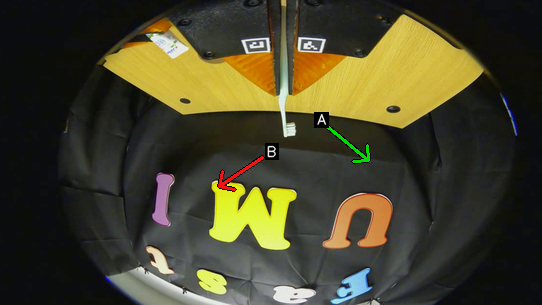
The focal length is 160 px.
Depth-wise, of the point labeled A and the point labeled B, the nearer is the point labeled A.
